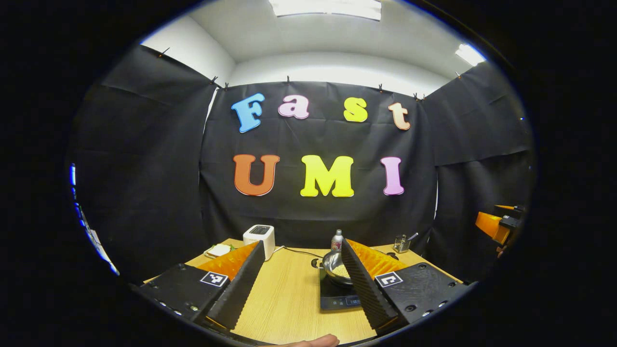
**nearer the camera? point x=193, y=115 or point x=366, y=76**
point x=193, y=115

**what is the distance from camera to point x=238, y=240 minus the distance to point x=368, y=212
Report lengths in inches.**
about -5.1 in

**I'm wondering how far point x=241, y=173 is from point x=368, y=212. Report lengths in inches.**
about 33.7 in

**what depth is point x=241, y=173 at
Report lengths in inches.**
about 35.9 in

